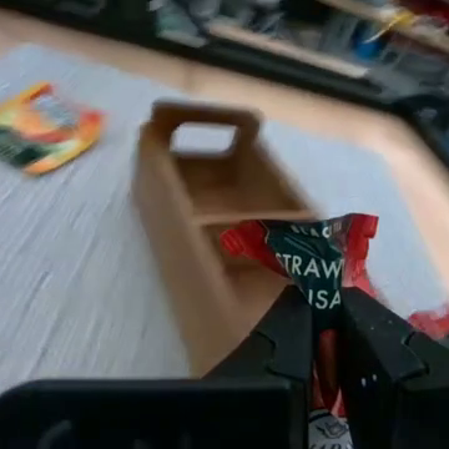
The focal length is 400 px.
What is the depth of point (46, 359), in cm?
16.1
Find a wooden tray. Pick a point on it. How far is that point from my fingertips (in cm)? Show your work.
Where the fingertips would meet: at (322, 294), depth ≈ 10.9 cm
Wooden tray: at (206, 192), depth ≈ 25.5 cm
Forward = object depth - fingertip depth = 25.5 - 10.9 = 14.6 cm
Right of the fingertips ≈ -5.9 cm
Down from the fingertips ≈ -4.0 cm
Total distance = √(forward² + right² + down²) = √(14.6² + (-5.9)² + (-4.0)²) = 16.2 cm
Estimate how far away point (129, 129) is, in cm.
30.5
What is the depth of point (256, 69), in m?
0.48
